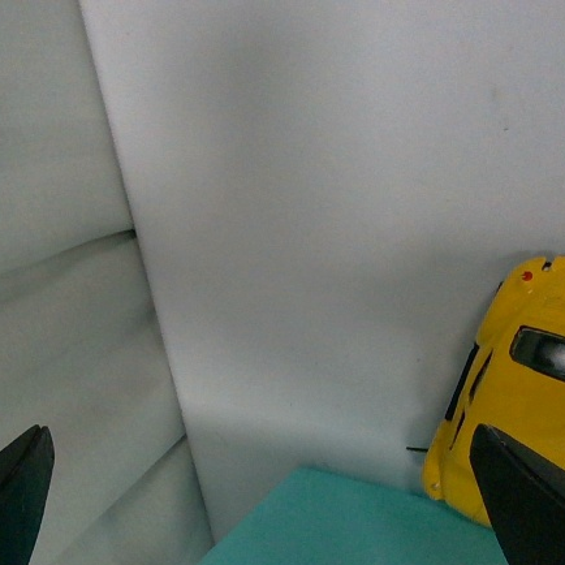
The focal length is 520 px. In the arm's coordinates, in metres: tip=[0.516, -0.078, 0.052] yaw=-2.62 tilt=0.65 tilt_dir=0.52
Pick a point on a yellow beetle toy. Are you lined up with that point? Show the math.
Yellow beetle toy: at (546, 378)
Spot straight below the gripper: (441, 244)
Offset right in the picture ≈ 0.045 m
Offset up in the picture ≈ -0.019 m
Picture right, in the arm's axes = (cos(yaw), sin(yaw)) = (cos(-2.62), sin(-2.62)) = (-0.867, -0.498)
Picture up, in the arm's axes = (-sin(yaw), cos(yaw)) = (0.498, -0.867)
Move = offset right × picture right + offset up × picture up = 0.045 × (-0.867, -0.498) + (-0.019) × (0.498, -0.867) = (-0.048, -0.006) m
New position = tip + move = (0.516, -0.078) + (-0.048, -0.006) = (0.468, -0.084) m
Distance to move = √((-0.048)² + (-0.006)²) = 0.048 m
Lined up (within 0.02 m)? 0.048 ≥ 0.02, so no
